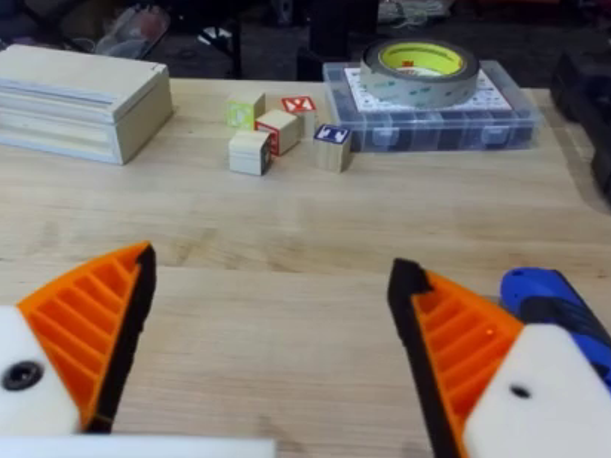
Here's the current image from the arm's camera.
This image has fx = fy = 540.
Let me know the depth of pixel (473,27).
A: 512 centimeters B: 317 centimeters C: 196 centimeters
B
Estimate how far from the lens pixel (128,402) is.
A: 31 centimeters B: 8 centimeters C: 16 centimeters D: 60 centimeters
A
closer one? pixel (439,37) / pixel (576,73)
A: pixel (576,73) B: pixel (439,37)
A
How much distance separates the camera from pixel (242,21)?
A: 583 centimeters B: 324 centimeters C: 1050 centimeters D: 1890 centimeters
B
Camera-to-pixel (347,405) range?
A: 22 centimeters B: 32 centimeters
B
If I'm looking through this camera, how far away is pixel (282,55)?
A: 139 centimeters B: 287 centimeters
B
how far is it pixel (439,37) to pixel (242,21)
A: 175 centimeters B: 114 centimeters C: 75 centimeters
B
